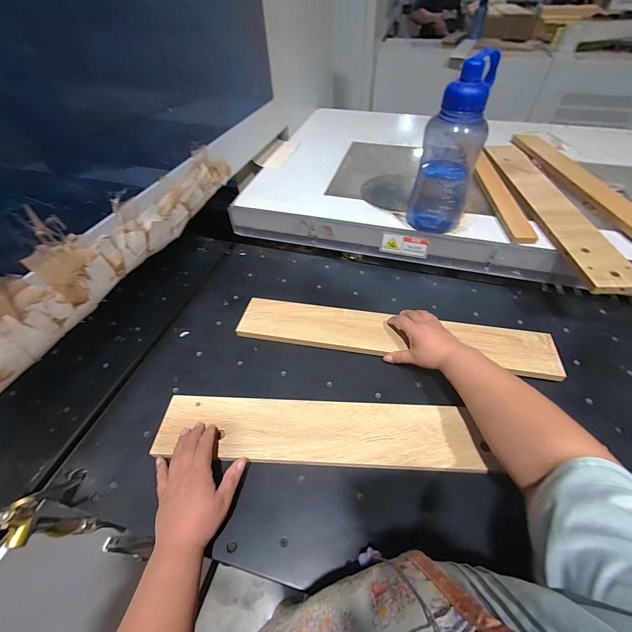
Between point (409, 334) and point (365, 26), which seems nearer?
point (409, 334)

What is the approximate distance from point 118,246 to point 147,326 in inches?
8.38

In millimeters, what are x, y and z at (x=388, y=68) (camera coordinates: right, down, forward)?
(466, -1584, 1934)

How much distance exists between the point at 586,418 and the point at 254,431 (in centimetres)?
51.6

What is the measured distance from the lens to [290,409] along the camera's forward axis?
46.6 cm

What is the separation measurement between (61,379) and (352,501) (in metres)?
0.524

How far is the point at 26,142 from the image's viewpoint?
0.701 m

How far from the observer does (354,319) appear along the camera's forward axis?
1.870 feet

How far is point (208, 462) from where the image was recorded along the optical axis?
39.3 cm

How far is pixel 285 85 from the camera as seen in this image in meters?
1.019

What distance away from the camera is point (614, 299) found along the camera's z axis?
0.597 meters

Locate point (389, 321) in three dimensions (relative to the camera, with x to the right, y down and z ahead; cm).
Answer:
(13.5, 1.0, 55.1)

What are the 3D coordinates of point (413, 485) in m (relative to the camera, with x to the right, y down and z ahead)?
(0.129, 0.223, 0.395)

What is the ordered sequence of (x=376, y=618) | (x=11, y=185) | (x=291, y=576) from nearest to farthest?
(x=376, y=618), (x=291, y=576), (x=11, y=185)

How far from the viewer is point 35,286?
1.162 ft

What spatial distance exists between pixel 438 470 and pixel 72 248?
1.791ft

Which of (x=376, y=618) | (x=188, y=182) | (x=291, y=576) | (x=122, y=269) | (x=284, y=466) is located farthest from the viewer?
(x=188, y=182)

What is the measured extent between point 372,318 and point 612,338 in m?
0.452

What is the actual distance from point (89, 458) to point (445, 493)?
49.4 centimetres

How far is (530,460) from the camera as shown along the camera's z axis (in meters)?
0.318

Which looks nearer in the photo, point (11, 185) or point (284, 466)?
point (284, 466)

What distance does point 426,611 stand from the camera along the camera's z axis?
21.2 centimetres

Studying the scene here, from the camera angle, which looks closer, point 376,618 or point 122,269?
point 376,618
